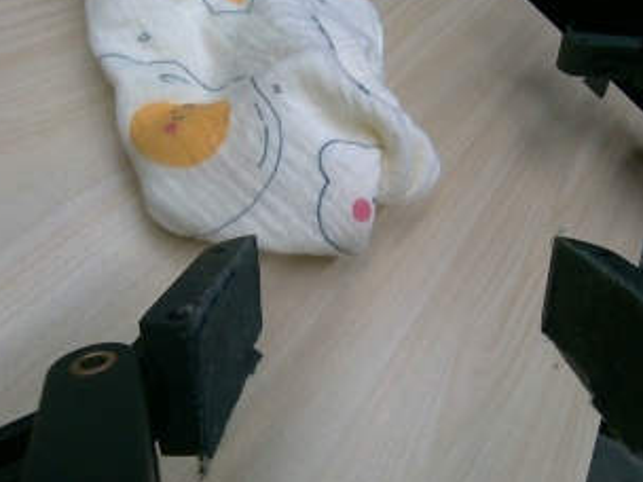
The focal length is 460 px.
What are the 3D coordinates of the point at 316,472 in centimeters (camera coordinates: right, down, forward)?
(-0.2, 7.9, 15.6)

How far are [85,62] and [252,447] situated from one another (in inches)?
6.31

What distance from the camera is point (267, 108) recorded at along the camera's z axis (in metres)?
0.161

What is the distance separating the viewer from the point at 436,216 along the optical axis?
0.749 ft

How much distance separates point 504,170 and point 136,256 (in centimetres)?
20.6

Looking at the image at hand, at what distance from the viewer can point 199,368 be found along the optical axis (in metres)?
0.071

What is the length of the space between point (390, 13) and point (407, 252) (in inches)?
6.75

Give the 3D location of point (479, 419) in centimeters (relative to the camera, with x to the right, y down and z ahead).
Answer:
(6.6, 7.5, 18.8)

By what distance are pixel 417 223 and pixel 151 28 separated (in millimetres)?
139

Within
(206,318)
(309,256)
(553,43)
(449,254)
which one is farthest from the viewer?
(553,43)

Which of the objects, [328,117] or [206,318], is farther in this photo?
[328,117]

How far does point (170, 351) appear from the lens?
0.231 ft

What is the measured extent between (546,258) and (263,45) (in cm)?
18.4

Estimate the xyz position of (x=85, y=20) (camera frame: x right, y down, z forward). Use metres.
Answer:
(-0.097, -0.092, 0.199)

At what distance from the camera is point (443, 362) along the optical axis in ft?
0.633

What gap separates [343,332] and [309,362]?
0.019 meters

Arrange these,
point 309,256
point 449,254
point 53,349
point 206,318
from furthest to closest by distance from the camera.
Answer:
1. point 449,254
2. point 309,256
3. point 53,349
4. point 206,318

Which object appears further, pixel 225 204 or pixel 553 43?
pixel 553 43

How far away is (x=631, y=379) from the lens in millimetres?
70

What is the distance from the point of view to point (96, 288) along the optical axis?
0.156 m

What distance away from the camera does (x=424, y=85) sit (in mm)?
272

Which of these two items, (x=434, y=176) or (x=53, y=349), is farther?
(x=434, y=176)

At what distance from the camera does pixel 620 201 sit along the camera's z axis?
30.2 cm
